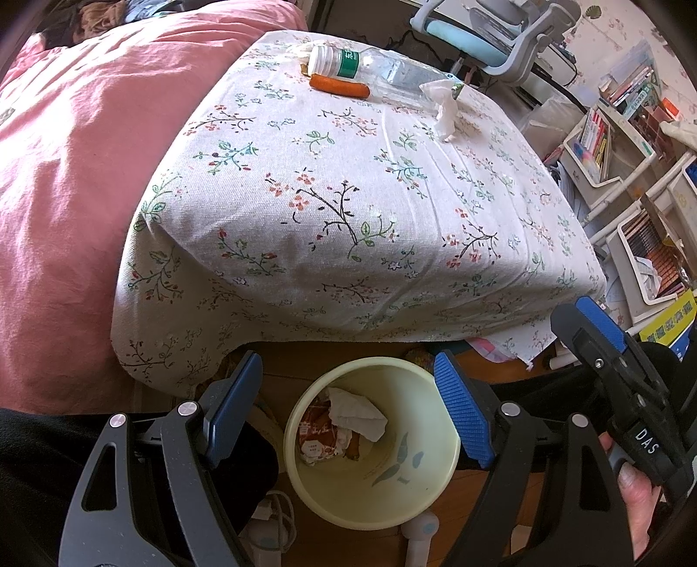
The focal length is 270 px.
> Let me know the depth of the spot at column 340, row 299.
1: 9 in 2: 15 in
1
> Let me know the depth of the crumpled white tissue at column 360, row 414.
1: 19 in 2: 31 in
1
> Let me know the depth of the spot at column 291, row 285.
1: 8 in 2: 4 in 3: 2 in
1
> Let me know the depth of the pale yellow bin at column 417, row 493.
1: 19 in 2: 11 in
2
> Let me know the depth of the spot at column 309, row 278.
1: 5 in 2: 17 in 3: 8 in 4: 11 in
3
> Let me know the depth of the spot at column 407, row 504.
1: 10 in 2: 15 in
1
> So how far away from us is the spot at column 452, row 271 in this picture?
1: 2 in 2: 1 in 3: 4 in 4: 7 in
4
